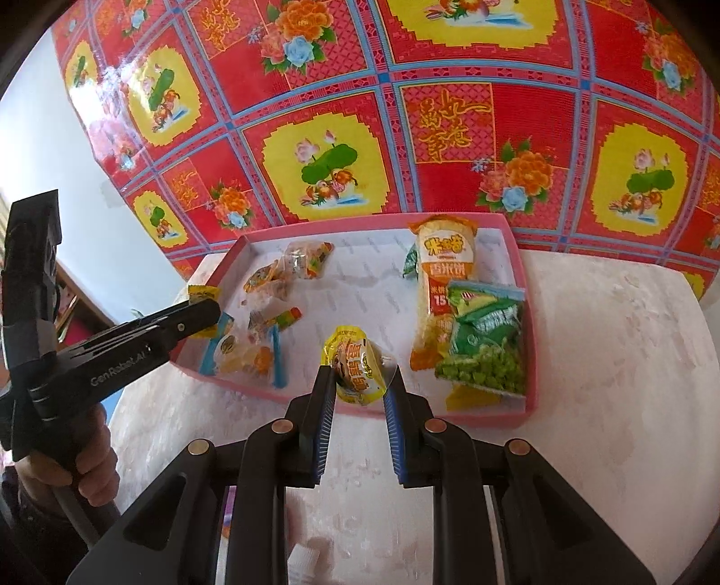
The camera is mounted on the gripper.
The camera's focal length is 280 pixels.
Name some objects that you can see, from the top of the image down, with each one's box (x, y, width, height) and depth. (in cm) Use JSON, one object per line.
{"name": "pink shallow box", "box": [171, 213, 366, 214], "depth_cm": 23.7}
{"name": "yellow rice cracker package", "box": [410, 215, 67, 156], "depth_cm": 17.1}
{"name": "green snack bag", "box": [403, 243, 15, 36], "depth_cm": 21.4}
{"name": "green snack bag", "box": [436, 281, 89, 115], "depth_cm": 12.2}

